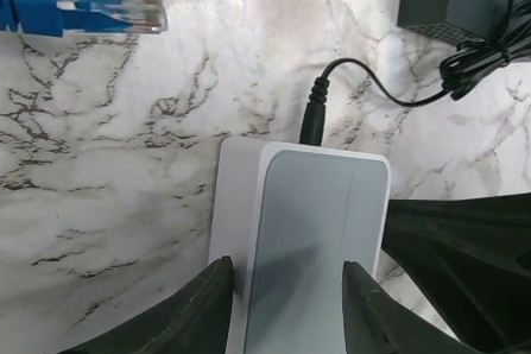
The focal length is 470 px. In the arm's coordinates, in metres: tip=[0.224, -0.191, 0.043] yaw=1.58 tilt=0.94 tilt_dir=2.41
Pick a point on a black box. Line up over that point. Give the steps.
Black box: at (453, 4)
Spot straight below the gripper: (274, 268)
Error right in the image ≈ 0.092 m
Error up in the image ≈ 0.092 m
Image right, in the arm's axes = (cos(yaw), sin(yaw)) = (cos(1.58), sin(1.58)) = (-0.009, 1.000)
Image up, in the arm's axes = (-sin(yaw), cos(yaw)) = (-1.000, -0.009)
Move = error right × image right + error up × image up = 0.092 × (-0.009, 1.000) + 0.092 × (-1.000, -0.009) = (-0.093, 0.091) m
Goal = tip + move = (0.224, -0.191) + (-0.093, 0.091) = (0.131, -0.100) m
Length of the move = √((-0.093)² + 0.091²) = 0.130 m
Lined up before the move (within 0.02 m)? 0.130 ≥ 0.02, so no
